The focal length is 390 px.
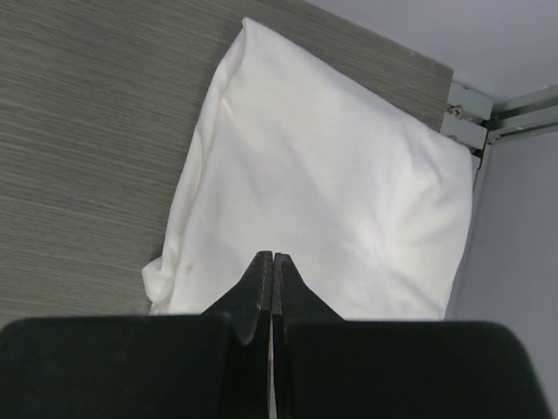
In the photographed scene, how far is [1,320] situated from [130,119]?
0.495 feet

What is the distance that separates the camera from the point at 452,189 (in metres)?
0.29

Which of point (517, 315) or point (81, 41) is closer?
point (81, 41)

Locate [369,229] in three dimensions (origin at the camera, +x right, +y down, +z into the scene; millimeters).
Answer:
(64, 14, 272)

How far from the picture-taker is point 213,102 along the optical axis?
9.50 inches

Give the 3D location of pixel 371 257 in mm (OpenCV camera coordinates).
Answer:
(66, 34, 274)

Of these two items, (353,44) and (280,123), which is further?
(353,44)

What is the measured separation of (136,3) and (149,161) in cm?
10.5

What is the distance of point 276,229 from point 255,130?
0.06 metres

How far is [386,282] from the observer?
0.914 ft

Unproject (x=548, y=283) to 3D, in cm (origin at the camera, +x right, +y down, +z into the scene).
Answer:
(21.6, 5.9, 30.3)

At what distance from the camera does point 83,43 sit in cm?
24.8

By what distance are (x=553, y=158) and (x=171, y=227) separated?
320 mm

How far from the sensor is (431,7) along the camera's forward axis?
26.8 centimetres

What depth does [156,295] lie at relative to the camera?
0.24m

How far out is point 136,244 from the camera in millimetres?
259

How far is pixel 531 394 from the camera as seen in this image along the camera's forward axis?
31 millimetres

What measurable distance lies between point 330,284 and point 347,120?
0.11 m

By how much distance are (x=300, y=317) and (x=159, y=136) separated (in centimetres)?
21.2

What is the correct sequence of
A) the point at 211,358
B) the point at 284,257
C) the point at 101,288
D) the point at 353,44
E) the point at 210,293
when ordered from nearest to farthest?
the point at 211,358 → the point at 284,257 → the point at 210,293 → the point at 101,288 → the point at 353,44

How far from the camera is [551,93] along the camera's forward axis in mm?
323

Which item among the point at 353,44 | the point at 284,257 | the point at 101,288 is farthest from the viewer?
the point at 353,44

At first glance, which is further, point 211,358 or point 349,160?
point 349,160
